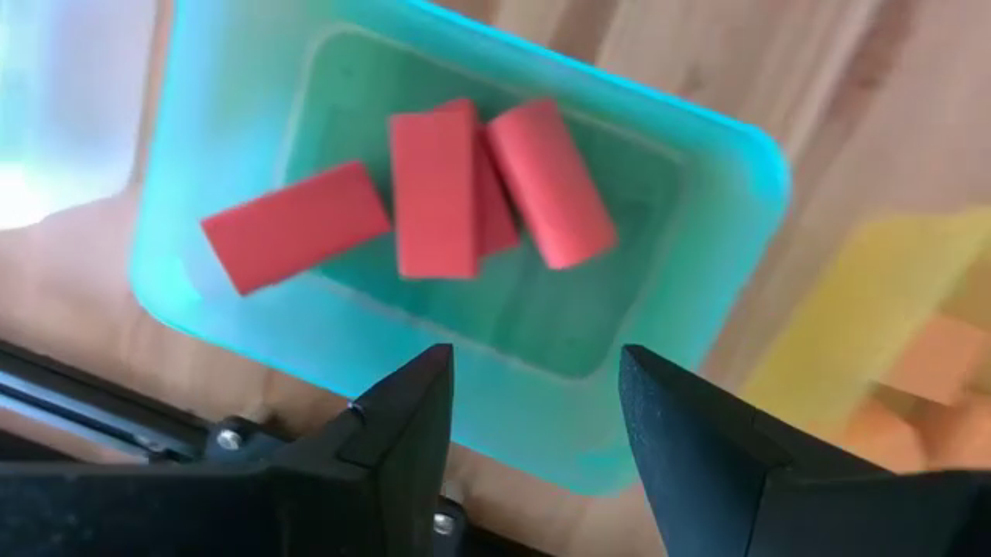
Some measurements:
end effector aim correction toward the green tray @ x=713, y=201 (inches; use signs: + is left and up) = -3, +1
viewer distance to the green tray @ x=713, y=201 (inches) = 7
